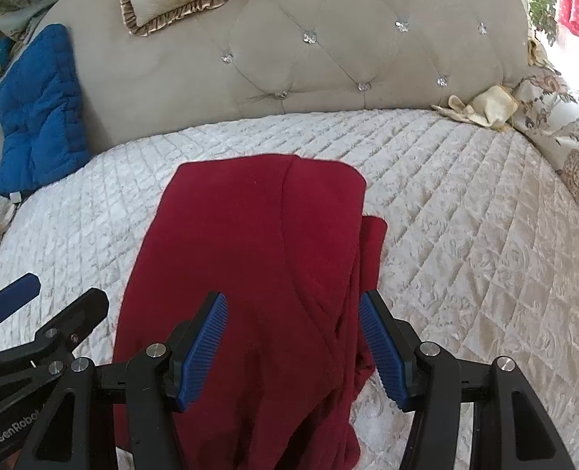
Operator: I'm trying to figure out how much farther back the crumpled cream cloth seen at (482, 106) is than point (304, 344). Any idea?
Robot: 0.243 metres
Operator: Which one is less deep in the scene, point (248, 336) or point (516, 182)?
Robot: Point (248, 336)
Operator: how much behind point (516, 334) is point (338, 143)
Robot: 0.217 metres
